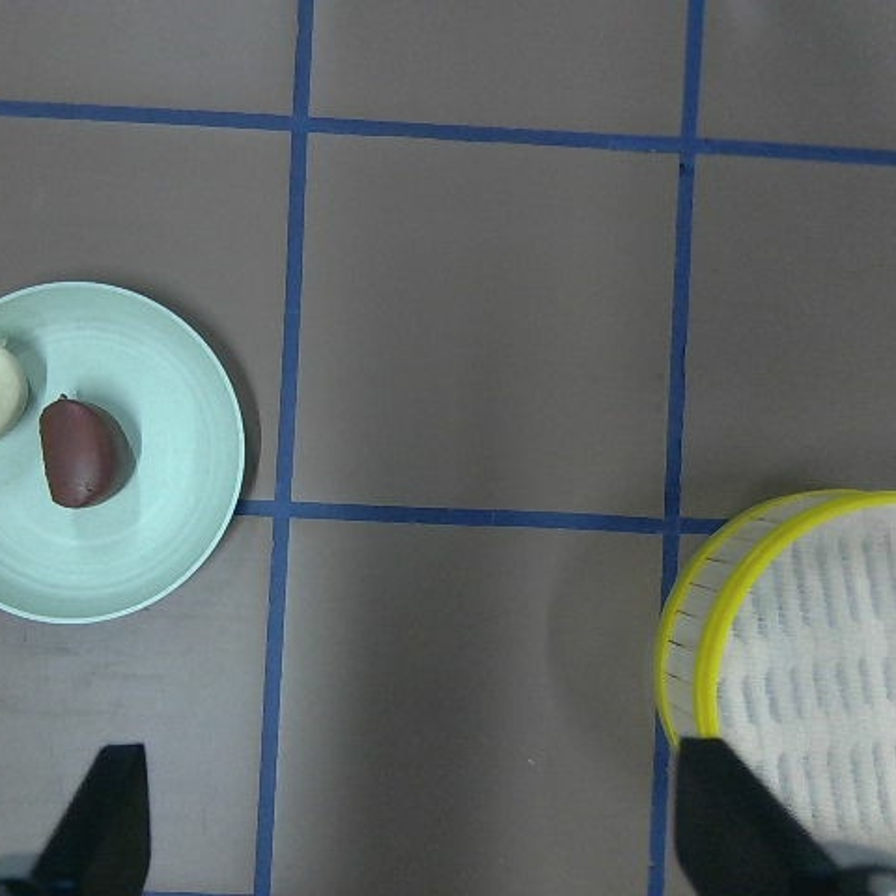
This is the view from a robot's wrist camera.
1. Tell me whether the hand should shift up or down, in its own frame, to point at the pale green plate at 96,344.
up
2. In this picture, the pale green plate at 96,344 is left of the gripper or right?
left
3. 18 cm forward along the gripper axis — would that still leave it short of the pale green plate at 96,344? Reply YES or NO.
YES
